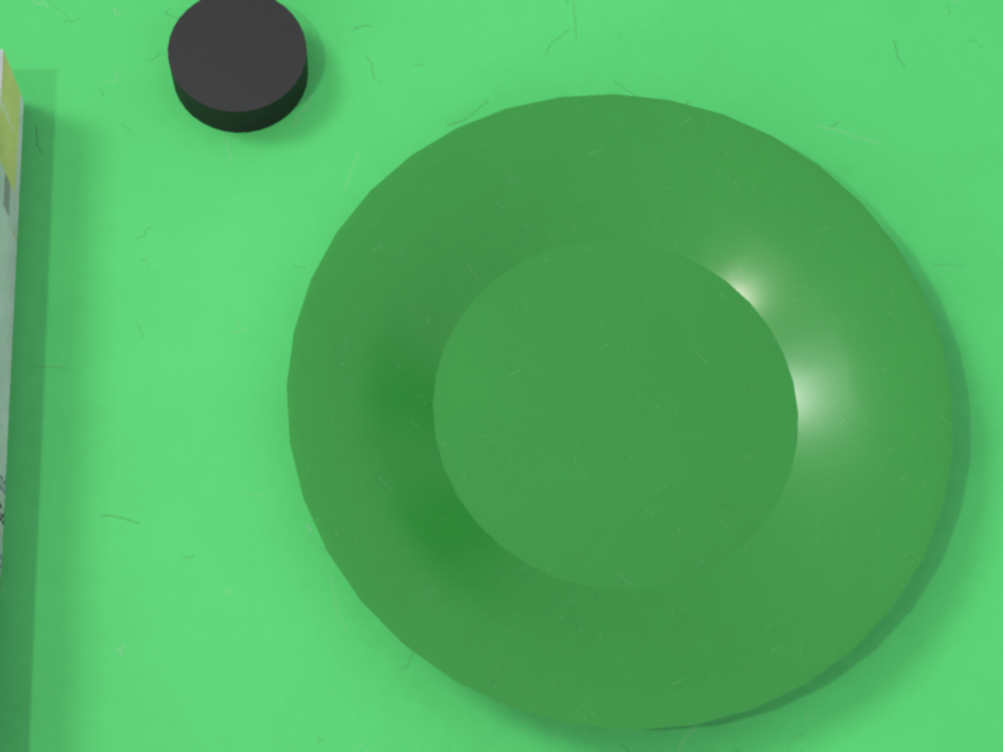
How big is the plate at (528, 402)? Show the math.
Actual size ≈ 16.8 cm
Edge pixels: (287, 377), (952, 447)
Apparent size = √((952 − 287)² + (447 − 377)²) = 669 px
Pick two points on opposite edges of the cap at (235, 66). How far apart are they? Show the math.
Actual size ≈ 3.7 cm
Edge pixels: (170, 66), (307, 66)
Apparent size = 307 − 170 = 137 px
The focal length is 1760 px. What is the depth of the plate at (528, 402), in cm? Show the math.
Distance = focal length × actual size ÷ apparent size = 1760 × 16.8 ÷ 669 = 44.2 cm
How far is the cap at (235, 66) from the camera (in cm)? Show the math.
Distance = focal length × actual size ÷ apparent size = 1760 × 3.7 ÷ 137 = 47.5 cm
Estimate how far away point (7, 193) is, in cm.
45.4
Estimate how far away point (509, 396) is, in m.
0.46
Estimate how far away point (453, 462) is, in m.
0.45
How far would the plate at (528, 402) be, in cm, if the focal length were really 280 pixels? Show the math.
Distance = focal length × actual size ÷ apparent size = 280 × 16.8 ÷ 669 = 7.0 cm
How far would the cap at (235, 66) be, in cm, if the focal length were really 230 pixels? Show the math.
Distance = focal length × actual size ÷ apparent size = 230 × 3.7 ÷ 137 = 6.2 cm
